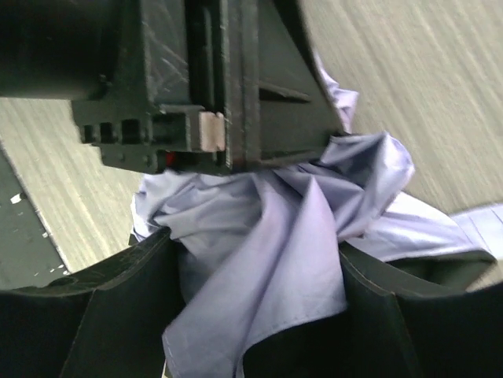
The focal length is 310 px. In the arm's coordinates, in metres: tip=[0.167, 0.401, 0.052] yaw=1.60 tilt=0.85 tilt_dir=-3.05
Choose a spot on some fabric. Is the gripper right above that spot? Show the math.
Fabric: pixel (261, 234)
Where the gripper would land: (246, 225)
Gap right in the picture ≈ 0.009 m
Gap up in the picture ≈ 0.004 m
Picture right, in the arm's axes = (cos(yaw), sin(yaw)) = (cos(1.60), sin(1.60)) = (-0.029, 1.000)
Picture up, in the arm's axes = (-sin(yaw), cos(yaw)) = (-1.000, -0.029)
Move = gap right × picture right + gap up × picture up = 0.009 × (-0.029, 1.000) + 0.004 × (-1.000, -0.029) = (-0.004, 0.009) m
Target = tip + move = (0.167, 0.401) + (-0.004, 0.009) = (0.163, 0.410) m
Distance to move = √((-0.004)² + 0.009²) = 0.010 m
Lined up (within 0.02 m)? 0.010 < 0.02, so yes
